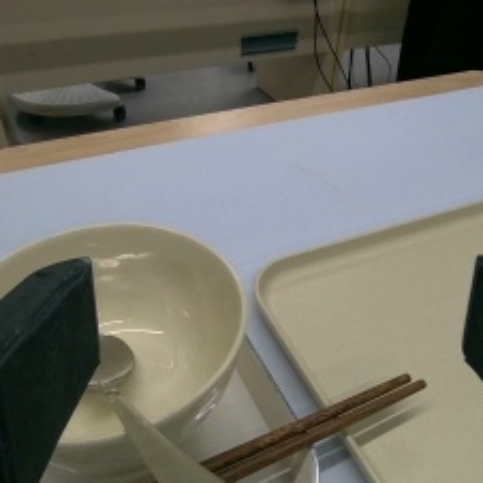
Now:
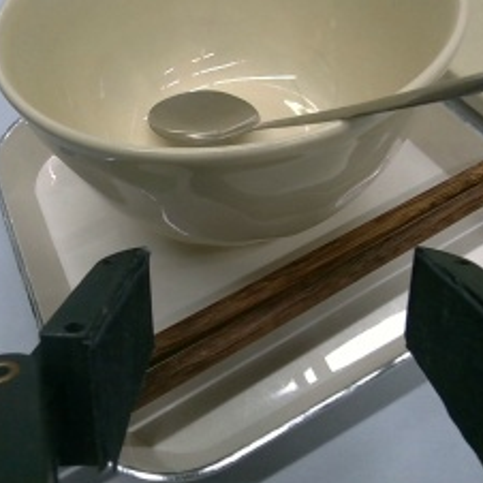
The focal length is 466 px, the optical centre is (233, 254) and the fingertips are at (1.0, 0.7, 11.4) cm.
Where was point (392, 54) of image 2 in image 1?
[221, 326]
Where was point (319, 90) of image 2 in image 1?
[179, 345]
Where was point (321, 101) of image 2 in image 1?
[179, 353]
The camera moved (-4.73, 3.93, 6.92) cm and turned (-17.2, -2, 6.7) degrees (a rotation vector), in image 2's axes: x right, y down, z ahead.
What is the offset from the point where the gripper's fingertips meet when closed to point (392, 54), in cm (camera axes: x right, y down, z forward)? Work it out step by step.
Match in image 1: (221, 326)
Lens distortion: small
Without the rotation = (221, 326) rotated by (17.2, 2, -6.7) degrees = (238, 185)
Shift in x = 238 − 392 = -154 px
Pixels from centre = 238 − 233 = 5 px
Depth = (focal length × move right − pixels from centre × move ahead) / shift = (466 × (-4.73) − 5 × 6.92) / (-154) = (-2204.18 − 34.6) / (-154) = -2238.78 / (-154) = 14.5 cm
Right of the camera = (x − centre x) × depth / focal length = (392 − 233) × 14.5 / 466 = 4.9 cm
Down from the camera = (y − centre y) × depth / focal length = (54 − 254) × 14.5 / 466 = -6.2 cm
From the fingertips = (right, down, depth) − fingertips = (4.9, -6.2, 14.5) − (1.0, 0.7, 11.4) = (3.9, -6.9, 3.1) cm
Would closing now pinch that exact spot? no
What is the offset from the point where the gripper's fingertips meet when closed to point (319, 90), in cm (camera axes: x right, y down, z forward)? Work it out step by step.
Match in image 1: (179, 345)
Lens distortion: small
Without the rotation = (179, 345) rotated by (17.2, 2, -6.7) degrees = (199, 209)
Shift in x = 199 − 319 = -120 px
Pixels from centre = 199 − 233 = -34 px
Depth = (focal length × move right − pixels from centre × move ahead) / shift = (466 × (-4.73) − (-34) × 6.92) / (-120) = (-2204.18 − (-235.28)) / (-120) = -1968.9 / (-120) = 16.4 cm
Right of the camera = (x − centre x) × depth / focal length = (319 − 233) × 16.4 / 466 = 3.0 cm
Down from the camera = (y − centre y) × depth / focal length = (90 − 254) × 16.4 / 466 = -5.8 cm
From the fingertips = (right, down, depth) − fingertips = (3.0, -5.8, 16.4) − (1.0, 0.7, 11.4) = (2.0, -6.5, 5.0) cm
Would closing now pinch that exact spot? no
